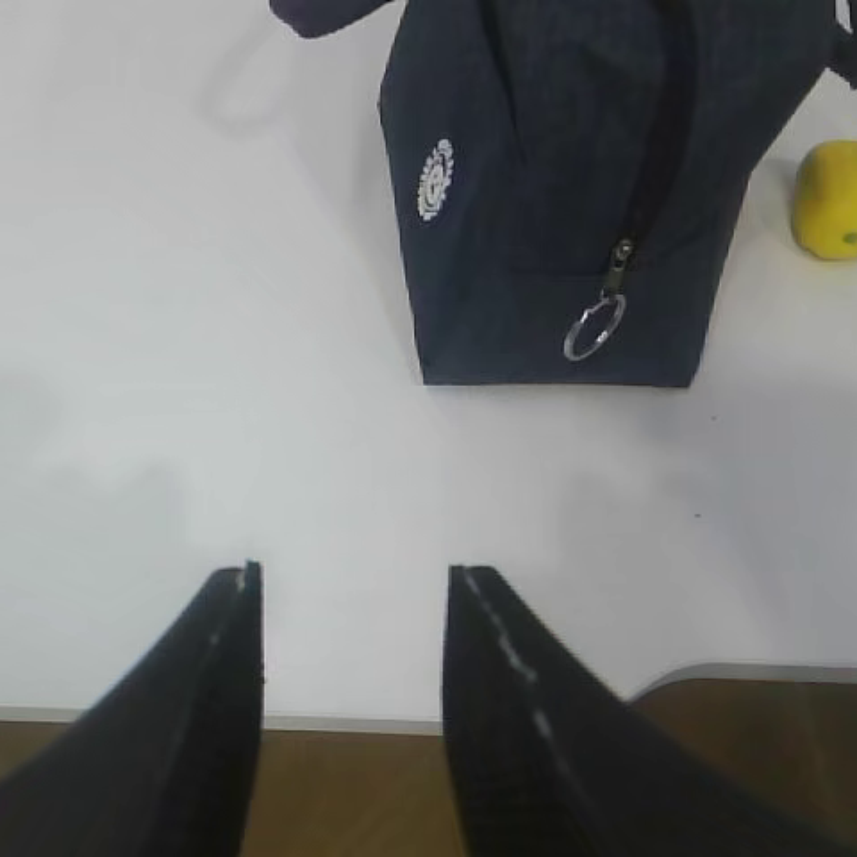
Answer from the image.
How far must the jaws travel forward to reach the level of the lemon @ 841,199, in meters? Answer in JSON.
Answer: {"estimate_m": 0.357}
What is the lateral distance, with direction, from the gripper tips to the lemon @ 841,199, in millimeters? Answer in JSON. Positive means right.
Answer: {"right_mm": 249}
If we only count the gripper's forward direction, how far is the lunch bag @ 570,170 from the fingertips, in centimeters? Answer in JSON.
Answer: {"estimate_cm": 24.1}
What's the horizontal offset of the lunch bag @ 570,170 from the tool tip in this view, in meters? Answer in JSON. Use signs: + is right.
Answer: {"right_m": 0.083}
